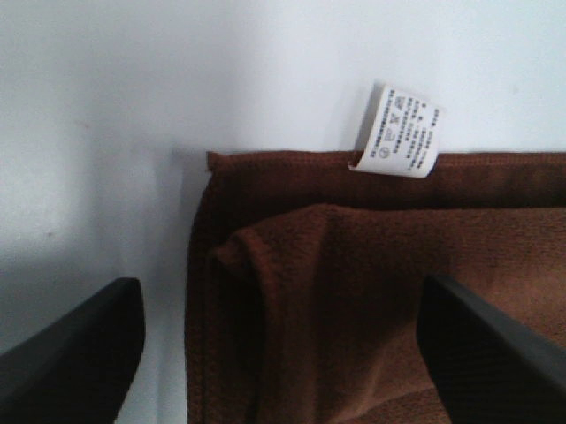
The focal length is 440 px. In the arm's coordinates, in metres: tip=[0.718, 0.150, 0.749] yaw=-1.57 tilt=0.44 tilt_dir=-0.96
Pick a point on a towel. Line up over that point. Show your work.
Towel: pixel (371, 292)
Where the gripper would land: (281, 307)
Offset right in the image ~ 0.026 m
Offset up in the image ~ 0.003 m
Image right, in the arm's axes = (cos(yaw), sin(yaw)) = (cos(-1.57), sin(-1.57)) = (0.001, -1.000)
Image up, in the arm's axes = (-sin(yaw), cos(yaw)) = (1.000, 0.001)
Move = offset right * image right + offset up * image up = 0.026 * (0.001, -1.000) + 0.003 * (1.000, 0.001) = (0.003, -0.026) m
Goal = tip + move = (0.718, 0.150) + (0.003, -0.026) = (0.721, 0.124) m
Distance to move = sqrt(0.003**2 + (-0.026)**2) = 0.026 m
Already lined up (within 0.02 m)? 0.026 >= 0.02, so no
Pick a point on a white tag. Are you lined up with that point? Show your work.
White tag: pixel (398, 132)
Where the gripper would land: (281, 307)
Offset right in the image ~ 0.057 m
Offset up in the image ~ 0.050 m
Image right, in the arm's axes = (cos(yaw), sin(yaw)) = (cos(-1.57), sin(-1.57)) = (0.001, -1.000)
Image up, in the arm's axes = (-sin(yaw), cos(yaw)) = (1.000, 0.001)
Move = offset right * image right + offset up * image up = 0.057 * (0.001, -1.000) + 0.050 * (1.000, 0.001) = (0.050, -0.057) m
Goal = tip + move = (0.718, 0.150) + (0.050, -0.057) = (0.768, 0.093) m
Distance to move = sqrt(0.050**2 + (-0.057)**2) = 0.076 m
Lined up (within 0.02 m)? 0.076 >= 0.02, so no
